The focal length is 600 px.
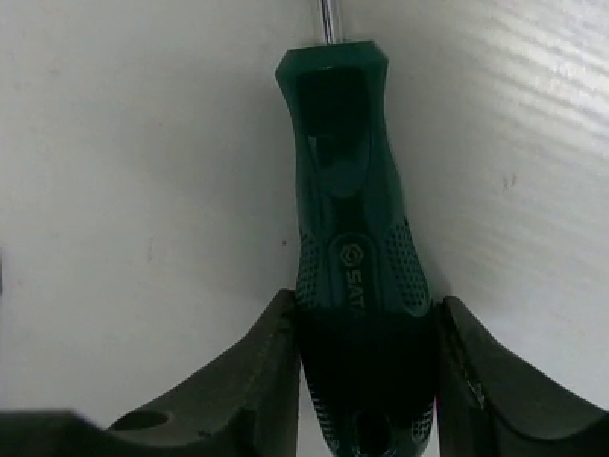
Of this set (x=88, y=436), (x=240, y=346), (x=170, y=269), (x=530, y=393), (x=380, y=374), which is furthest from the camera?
(x=170, y=269)

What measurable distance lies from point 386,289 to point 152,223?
0.202ft

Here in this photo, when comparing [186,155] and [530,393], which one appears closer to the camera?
[530,393]

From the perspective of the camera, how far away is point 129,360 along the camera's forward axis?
0.554ft

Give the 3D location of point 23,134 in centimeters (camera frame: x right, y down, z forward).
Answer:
(-6.5, -2.2, 14.8)

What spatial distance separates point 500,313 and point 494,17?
72 millimetres

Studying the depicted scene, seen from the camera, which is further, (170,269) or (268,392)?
(170,269)

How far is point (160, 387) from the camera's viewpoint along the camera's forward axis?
0.561 feet

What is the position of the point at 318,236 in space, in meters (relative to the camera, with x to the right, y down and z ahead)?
(0.003, 0.002, 0.125)

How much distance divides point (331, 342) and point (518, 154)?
0.194ft

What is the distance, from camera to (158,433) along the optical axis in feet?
0.231

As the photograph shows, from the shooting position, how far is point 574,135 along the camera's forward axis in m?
0.127

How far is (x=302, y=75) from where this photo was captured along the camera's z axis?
11.6 cm

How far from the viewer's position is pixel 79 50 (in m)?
0.137

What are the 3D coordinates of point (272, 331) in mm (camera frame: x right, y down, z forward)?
(-6, 20, 118)

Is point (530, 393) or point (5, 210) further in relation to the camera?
point (5, 210)

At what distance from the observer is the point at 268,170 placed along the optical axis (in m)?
0.142

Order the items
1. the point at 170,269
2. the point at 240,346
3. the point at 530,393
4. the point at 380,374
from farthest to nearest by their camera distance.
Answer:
1. the point at 170,269
2. the point at 380,374
3. the point at 240,346
4. the point at 530,393

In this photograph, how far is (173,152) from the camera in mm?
143

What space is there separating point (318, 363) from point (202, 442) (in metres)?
0.073

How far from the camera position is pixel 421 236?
5.57 inches

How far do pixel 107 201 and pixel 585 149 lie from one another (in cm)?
11.3

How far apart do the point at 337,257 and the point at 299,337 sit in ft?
0.071
